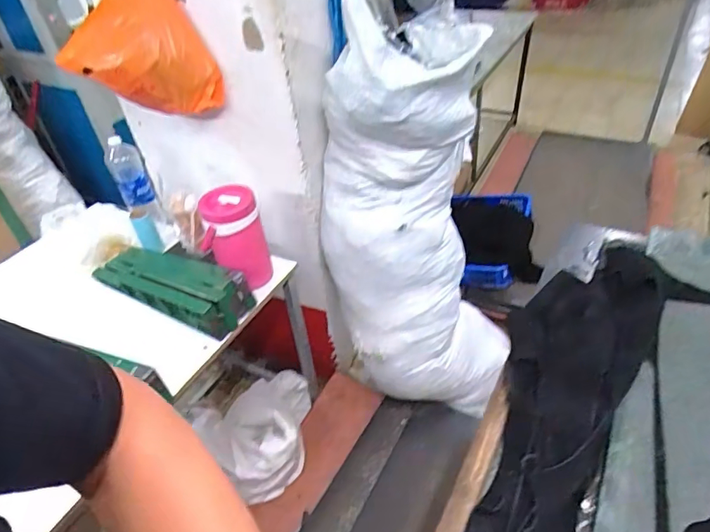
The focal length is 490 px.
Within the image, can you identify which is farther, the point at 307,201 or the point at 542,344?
the point at 307,201

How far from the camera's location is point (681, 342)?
2.065ft

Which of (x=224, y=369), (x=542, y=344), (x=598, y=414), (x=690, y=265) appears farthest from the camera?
(x=224, y=369)

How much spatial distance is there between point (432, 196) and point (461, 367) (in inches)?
22.52

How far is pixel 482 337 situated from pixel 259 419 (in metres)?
0.774

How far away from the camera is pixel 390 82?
1.014m

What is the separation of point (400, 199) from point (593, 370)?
766mm

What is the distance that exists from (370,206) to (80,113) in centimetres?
195.2

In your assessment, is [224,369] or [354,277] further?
[224,369]

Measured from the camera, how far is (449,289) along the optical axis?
1401mm

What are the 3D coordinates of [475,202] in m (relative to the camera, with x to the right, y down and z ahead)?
(0.539, -0.284, 2.175)

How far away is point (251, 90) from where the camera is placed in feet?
4.263

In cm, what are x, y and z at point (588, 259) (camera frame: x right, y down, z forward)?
(38.1, -1.0, 79.5)

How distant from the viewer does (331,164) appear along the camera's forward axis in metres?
1.318

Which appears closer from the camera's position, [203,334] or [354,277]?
[203,334]

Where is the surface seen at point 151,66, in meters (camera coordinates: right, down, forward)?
(-0.484, -0.475, 1.160)

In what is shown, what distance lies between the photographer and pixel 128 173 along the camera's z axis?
4.522ft

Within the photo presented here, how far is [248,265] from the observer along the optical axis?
1275mm

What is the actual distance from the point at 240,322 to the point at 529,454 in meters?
0.816

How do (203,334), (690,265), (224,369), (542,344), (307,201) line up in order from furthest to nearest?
1. (224,369)
2. (307,201)
3. (203,334)
4. (690,265)
5. (542,344)

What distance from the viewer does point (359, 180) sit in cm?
127.7

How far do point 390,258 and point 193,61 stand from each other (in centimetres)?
70.4

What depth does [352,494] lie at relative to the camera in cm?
151.9
